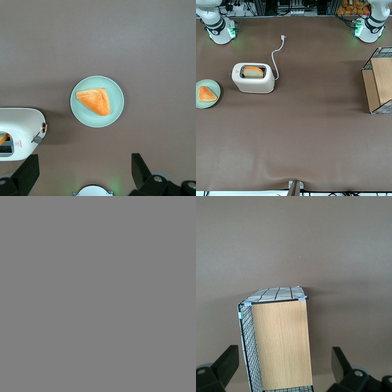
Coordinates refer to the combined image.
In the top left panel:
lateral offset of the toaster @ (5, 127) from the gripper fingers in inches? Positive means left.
10.4
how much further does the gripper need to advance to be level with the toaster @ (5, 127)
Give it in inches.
12.0
